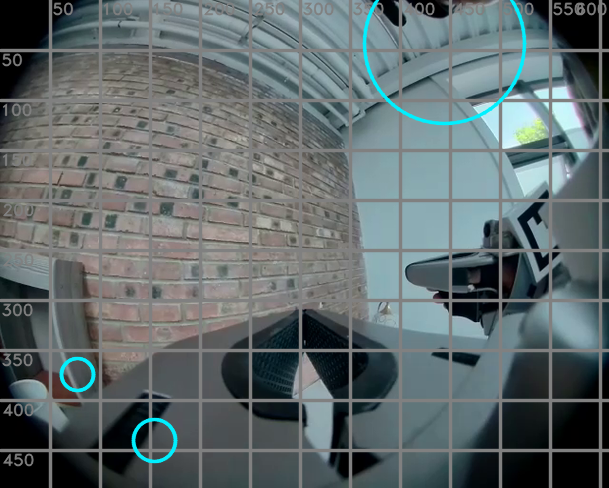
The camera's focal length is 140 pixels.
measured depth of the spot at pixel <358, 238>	40.6 inches.
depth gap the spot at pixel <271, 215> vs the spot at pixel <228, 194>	4.2 inches.
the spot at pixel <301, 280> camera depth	23.6 inches.
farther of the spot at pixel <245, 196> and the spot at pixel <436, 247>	The spot at pixel <436, 247>.
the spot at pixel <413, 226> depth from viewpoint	33.0 inches.
